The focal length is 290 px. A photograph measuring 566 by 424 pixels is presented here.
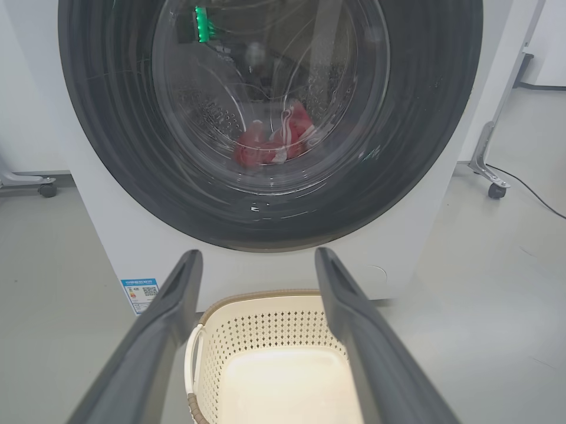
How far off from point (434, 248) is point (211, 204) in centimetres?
72.5

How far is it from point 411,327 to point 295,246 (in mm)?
370

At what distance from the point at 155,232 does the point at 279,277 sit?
0.783 feet

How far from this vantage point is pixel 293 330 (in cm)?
51.4

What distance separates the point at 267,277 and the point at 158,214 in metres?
0.232

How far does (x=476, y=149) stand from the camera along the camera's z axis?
112.9cm

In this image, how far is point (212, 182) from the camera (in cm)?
42.3

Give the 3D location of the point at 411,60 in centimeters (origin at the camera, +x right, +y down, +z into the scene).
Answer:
(15.5, -18.4, 37.1)

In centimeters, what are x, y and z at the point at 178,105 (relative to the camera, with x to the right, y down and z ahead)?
(-13.6, -14.0, 37.2)

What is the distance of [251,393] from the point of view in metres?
0.449

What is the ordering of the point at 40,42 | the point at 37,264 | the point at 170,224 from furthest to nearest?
the point at 37,264 > the point at 170,224 > the point at 40,42

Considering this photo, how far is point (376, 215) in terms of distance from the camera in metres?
0.438

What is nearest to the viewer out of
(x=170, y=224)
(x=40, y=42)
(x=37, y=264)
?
(x=40, y=42)

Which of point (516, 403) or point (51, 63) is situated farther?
point (516, 403)

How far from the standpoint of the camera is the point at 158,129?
37.3 cm

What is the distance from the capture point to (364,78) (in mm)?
427

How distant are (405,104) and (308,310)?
0.344 meters

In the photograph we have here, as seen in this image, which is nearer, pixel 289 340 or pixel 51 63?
pixel 51 63

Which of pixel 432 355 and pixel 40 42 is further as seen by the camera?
pixel 432 355

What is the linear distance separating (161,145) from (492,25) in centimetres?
41.9

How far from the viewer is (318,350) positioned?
525mm

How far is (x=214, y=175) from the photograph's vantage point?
1.386 feet

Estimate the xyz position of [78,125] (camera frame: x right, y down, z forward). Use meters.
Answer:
(-0.259, -0.111, 0.345)
